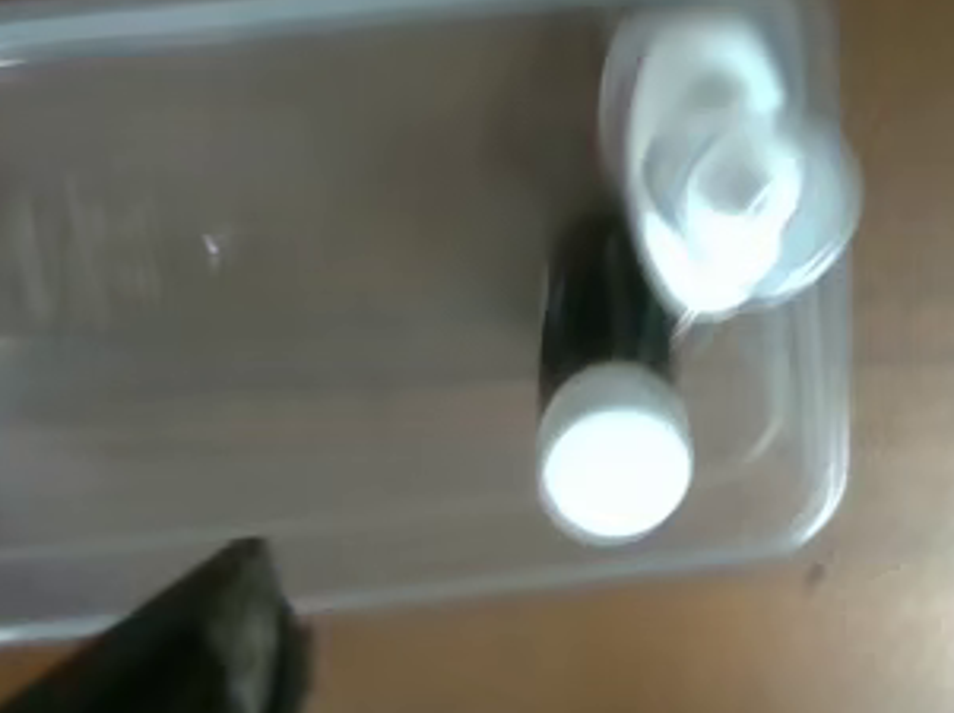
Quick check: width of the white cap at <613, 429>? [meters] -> 0.029
